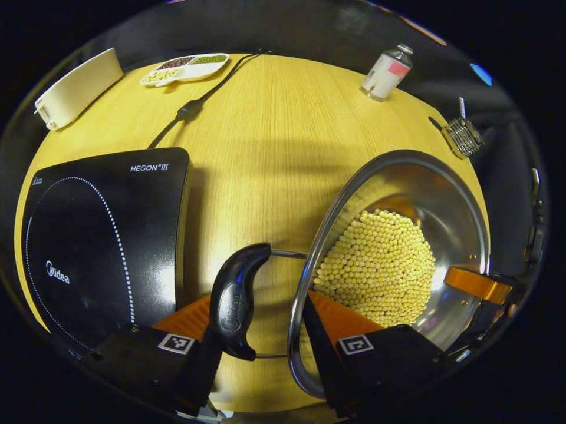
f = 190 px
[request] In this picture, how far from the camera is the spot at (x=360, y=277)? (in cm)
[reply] I'd say 16.5cm.
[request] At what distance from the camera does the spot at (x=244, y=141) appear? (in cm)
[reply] I'd estimate 19.4cm.
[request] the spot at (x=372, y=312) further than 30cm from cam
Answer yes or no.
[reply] no
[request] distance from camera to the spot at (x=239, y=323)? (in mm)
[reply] It's 81mm away.
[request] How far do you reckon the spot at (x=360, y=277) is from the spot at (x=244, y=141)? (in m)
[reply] ~0.203m
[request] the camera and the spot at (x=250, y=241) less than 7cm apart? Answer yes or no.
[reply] no
